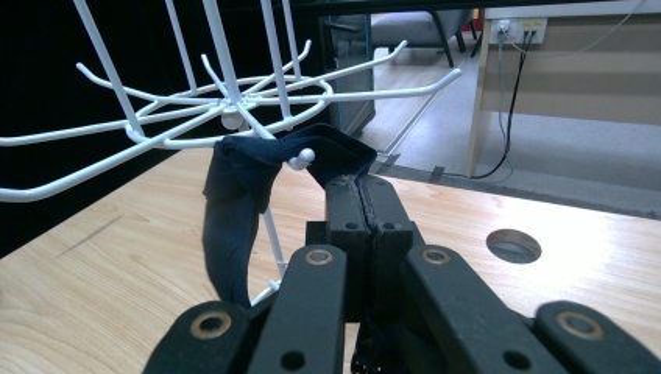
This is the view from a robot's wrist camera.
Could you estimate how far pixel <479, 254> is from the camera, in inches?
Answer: 13.1 in
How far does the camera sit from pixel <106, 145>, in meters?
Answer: 1.113 m
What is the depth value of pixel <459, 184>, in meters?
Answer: 1.495 m
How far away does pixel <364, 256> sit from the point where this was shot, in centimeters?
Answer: 8.1 cm
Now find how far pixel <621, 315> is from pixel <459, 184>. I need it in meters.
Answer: 1.282 m
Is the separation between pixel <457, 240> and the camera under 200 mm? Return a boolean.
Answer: false
